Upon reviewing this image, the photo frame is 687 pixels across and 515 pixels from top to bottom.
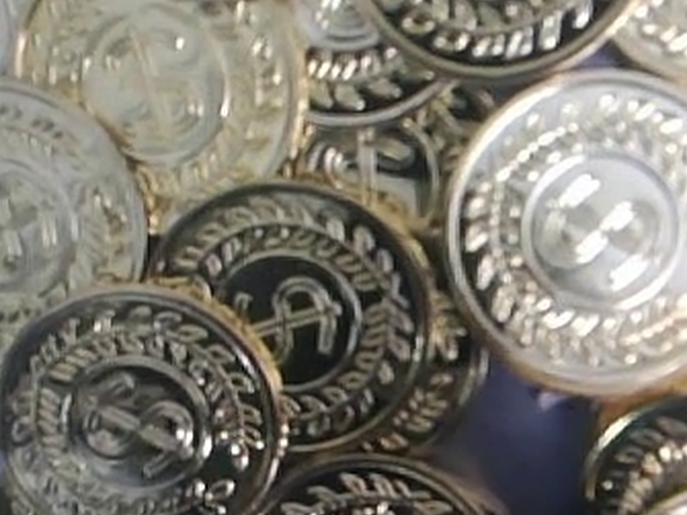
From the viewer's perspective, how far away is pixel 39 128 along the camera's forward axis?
0.386 feet

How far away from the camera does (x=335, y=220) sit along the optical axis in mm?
113

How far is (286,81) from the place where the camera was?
112 mm

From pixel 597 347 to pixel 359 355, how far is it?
27mm

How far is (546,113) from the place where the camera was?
0.109 m

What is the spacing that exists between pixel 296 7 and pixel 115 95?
23mm

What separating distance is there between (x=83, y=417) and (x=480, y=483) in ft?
0.153

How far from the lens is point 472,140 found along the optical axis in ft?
0.365

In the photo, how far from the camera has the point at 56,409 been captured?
11.8 centimetres

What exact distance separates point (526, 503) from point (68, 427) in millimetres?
54

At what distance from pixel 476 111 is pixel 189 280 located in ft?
0.123

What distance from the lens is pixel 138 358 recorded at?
0.379 ft

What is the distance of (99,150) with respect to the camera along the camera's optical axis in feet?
0.382

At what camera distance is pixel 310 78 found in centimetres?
11.3

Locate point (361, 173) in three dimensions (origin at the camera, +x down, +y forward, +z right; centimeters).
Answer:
(-0.9, 11.4, 0.2)

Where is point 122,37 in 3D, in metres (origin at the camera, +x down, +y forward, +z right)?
(-0.024, 0.114, -0.024)

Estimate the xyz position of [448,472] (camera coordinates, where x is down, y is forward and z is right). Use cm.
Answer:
(2.5, 11.5, 1.2)
